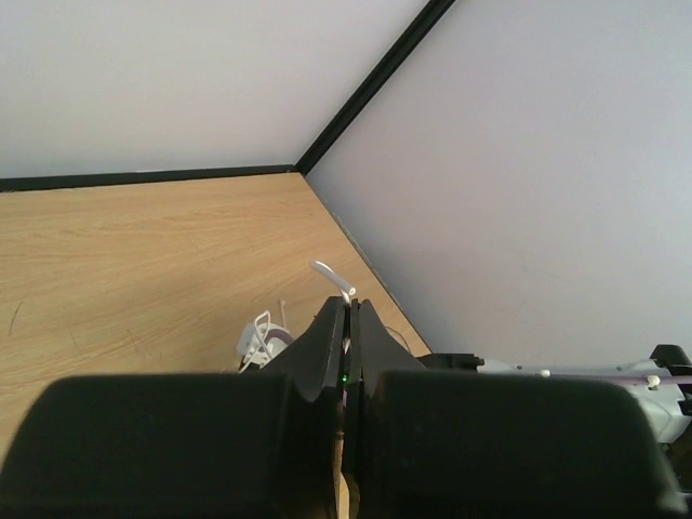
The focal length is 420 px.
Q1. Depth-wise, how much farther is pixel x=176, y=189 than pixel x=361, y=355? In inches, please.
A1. 24.4 inches

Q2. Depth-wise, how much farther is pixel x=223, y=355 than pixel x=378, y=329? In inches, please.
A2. 18.7 inches

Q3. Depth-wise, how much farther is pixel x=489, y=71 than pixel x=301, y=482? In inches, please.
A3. 28.8 inches

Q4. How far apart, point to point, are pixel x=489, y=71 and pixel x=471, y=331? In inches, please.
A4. 20.7 inches

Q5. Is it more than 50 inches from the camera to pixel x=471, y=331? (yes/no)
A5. no

